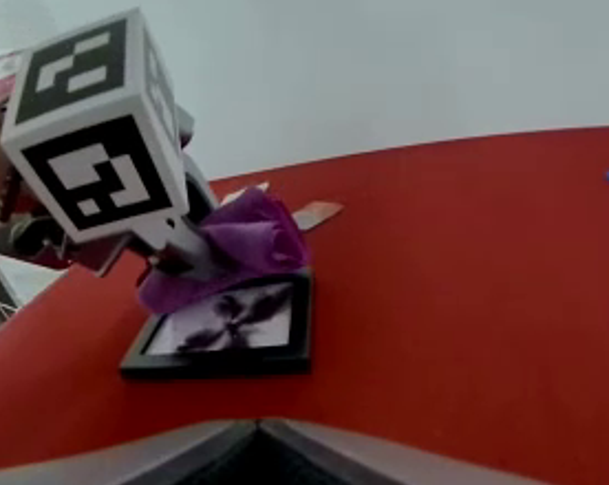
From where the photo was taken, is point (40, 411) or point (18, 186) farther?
point (40, 411)

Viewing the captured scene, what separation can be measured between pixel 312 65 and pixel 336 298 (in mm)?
508

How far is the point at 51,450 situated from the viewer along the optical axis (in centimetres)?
17.4

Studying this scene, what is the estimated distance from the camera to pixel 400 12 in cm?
53.6

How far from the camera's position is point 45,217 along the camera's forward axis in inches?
6.56

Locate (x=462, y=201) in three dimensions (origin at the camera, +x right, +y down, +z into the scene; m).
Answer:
(0.189, -0.049, 0.391)

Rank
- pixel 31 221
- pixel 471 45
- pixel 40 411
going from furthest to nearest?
pixel 471 45, pixel 40 411, pixel 31 221

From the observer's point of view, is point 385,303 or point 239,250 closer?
point 239,250

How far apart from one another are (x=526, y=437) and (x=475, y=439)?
2.7 centimetres

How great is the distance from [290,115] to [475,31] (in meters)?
0.383

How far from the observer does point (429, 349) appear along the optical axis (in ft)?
0.699

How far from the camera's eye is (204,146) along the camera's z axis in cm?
72.5

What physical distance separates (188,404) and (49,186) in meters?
0.166

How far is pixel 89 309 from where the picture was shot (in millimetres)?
347

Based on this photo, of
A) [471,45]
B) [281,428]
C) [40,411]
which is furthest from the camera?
[471,45]

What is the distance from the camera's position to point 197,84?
658mm

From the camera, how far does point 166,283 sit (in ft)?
0.825

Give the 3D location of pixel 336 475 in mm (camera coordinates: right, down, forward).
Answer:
(9, 56, 71)

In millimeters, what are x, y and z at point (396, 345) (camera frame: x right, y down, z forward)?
(64, 69, 223)

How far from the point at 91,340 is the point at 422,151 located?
1.960 feet

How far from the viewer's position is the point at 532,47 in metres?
0.516

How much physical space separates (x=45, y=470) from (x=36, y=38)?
806 mm

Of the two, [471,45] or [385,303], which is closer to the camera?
[385,303]
